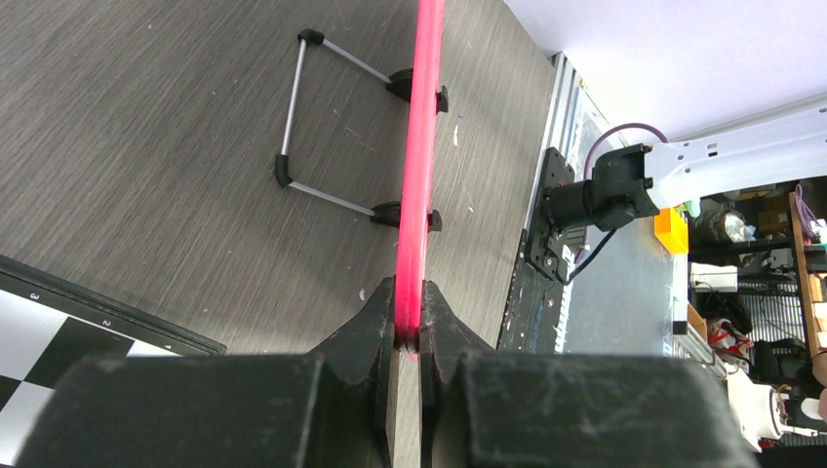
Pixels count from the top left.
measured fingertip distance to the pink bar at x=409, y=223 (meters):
0.052
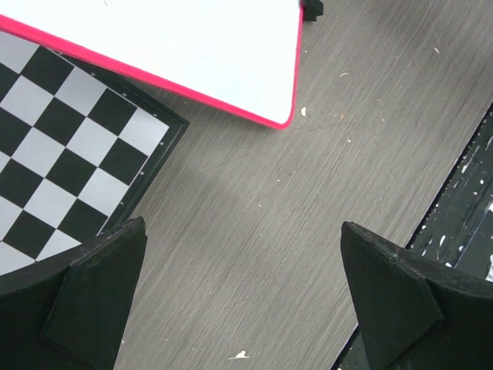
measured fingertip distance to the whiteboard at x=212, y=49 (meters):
0.156
